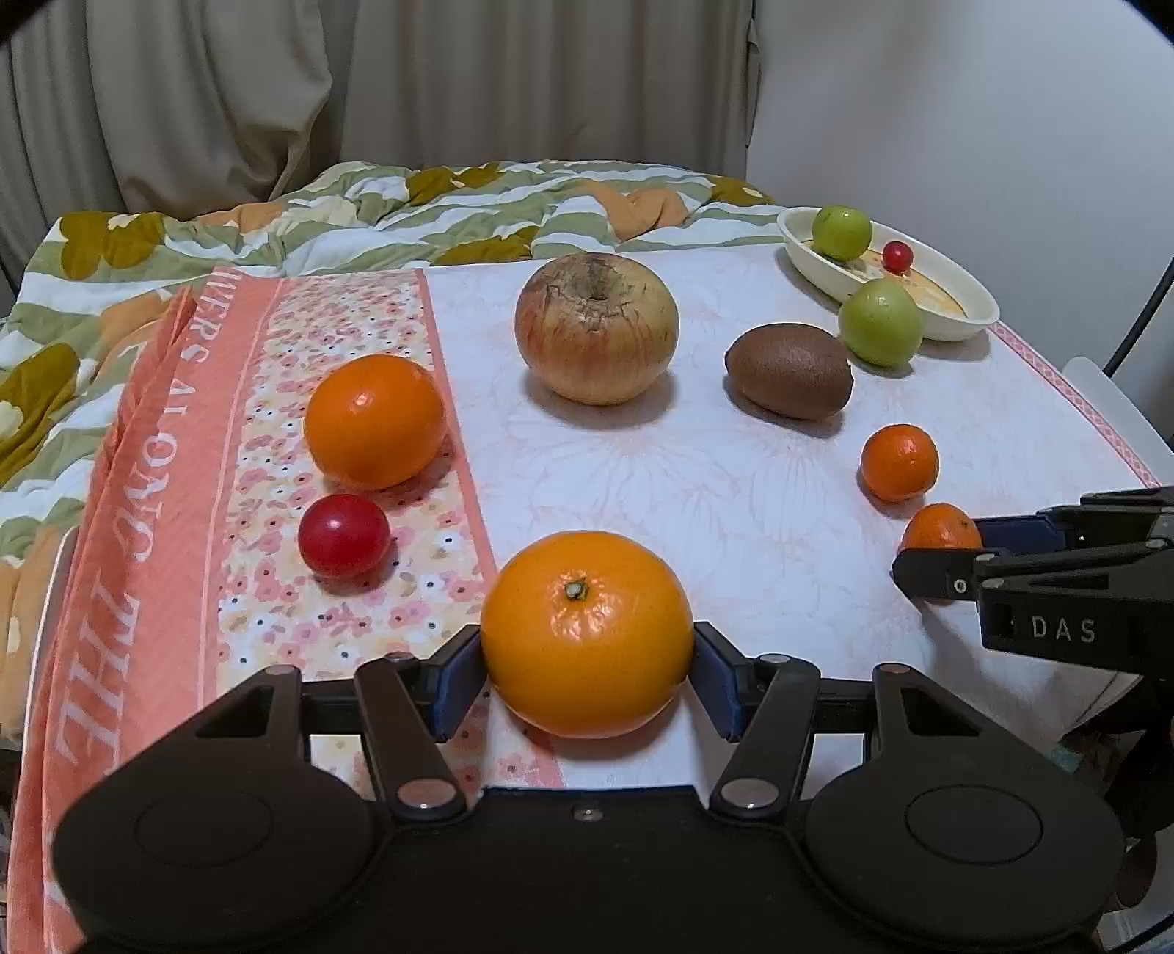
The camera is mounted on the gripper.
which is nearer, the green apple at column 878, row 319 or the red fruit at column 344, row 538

The red fruit.

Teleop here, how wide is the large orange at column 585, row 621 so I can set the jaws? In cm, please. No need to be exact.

5 cm.

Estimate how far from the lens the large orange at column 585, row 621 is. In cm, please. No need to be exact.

13 cm.

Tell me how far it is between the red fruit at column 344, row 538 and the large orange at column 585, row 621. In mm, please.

94 mm.

